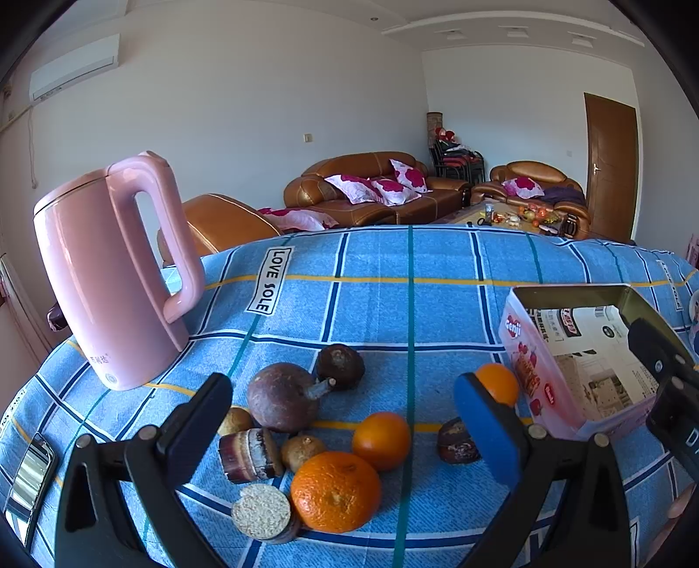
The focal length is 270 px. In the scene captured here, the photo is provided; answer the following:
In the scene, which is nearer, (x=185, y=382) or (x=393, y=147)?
(x=185, y=382)

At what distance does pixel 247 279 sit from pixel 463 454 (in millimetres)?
282

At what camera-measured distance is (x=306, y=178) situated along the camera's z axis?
224.8 cm

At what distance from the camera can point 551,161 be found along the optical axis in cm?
252.5

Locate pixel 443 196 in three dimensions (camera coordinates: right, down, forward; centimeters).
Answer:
(109.0, -109.9, 256.6)

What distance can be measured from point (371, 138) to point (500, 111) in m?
2.145

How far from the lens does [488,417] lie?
0.238ft

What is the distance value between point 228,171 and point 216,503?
2.340 meters

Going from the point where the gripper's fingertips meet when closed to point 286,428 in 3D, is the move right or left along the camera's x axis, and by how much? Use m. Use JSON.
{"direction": "left", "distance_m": 0.033}

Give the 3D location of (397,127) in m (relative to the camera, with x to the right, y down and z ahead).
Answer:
(0.772, -2.364, 3.087)

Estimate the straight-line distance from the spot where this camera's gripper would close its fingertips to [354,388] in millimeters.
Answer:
76

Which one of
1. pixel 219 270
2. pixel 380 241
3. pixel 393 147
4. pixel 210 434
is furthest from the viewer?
pixel 393 147

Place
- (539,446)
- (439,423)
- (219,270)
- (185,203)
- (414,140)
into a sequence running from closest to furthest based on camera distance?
(539,446) < (439,423) < (219,270) < (185,203) < (414,140)

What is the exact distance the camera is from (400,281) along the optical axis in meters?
0.275

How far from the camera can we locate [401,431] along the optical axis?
0.135m

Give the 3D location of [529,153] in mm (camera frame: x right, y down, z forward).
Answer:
(2712, -2112, 2722)

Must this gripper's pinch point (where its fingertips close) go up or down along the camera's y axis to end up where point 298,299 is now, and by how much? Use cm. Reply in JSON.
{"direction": "up", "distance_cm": 3.4}

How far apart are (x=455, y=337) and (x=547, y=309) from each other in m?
0.116

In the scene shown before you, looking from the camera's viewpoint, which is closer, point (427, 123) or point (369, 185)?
point (369, 185)

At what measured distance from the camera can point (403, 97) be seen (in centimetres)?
299.1

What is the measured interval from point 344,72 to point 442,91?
1.965 m

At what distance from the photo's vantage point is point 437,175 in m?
3.493

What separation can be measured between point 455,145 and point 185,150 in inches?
134.52

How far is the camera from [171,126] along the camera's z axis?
142.9cm

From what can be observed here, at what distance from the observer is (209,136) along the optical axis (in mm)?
1690

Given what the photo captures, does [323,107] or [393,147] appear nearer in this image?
[323,107]

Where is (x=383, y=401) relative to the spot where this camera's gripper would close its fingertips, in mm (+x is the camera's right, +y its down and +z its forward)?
(31, 40, 53)
